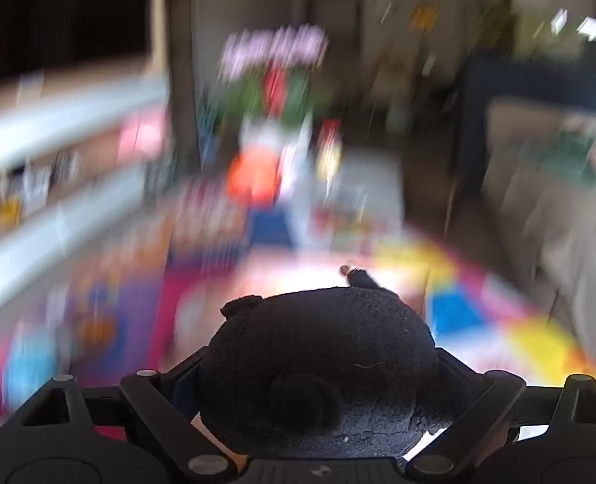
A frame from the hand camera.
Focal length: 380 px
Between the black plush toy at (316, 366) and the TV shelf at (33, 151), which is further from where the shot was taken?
The TV shelf.

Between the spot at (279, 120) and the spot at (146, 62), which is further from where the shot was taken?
The spot at (146, 62).

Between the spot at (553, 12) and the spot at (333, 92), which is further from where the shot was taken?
The spot at (333, 92).

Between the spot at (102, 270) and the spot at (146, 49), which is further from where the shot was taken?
The spot at (146, 49).

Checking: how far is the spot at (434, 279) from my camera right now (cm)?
Approx. 47 centimetres.

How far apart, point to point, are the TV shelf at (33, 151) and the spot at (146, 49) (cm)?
Approx. 114 centimetres.

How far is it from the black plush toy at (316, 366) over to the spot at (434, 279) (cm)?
Approx. 41 centimetres.

